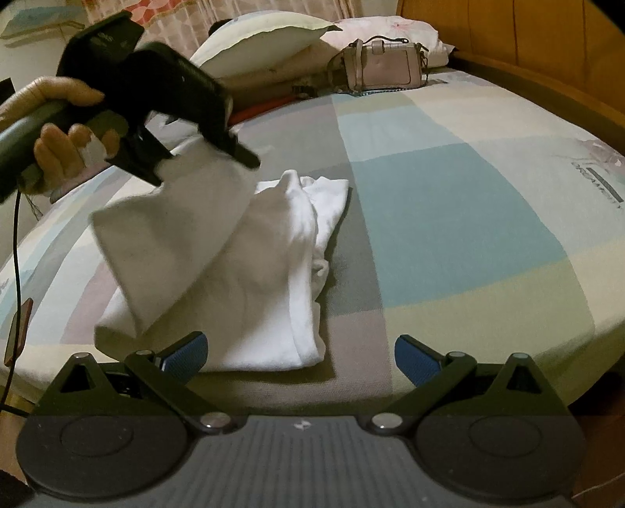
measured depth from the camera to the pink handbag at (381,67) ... 607 millimeters
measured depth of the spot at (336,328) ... 208 millimeters
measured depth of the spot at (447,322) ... 183 millimeters
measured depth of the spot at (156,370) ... 74 millimeters
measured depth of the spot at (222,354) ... 204 millimeters
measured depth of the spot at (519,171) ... 266 millimeters
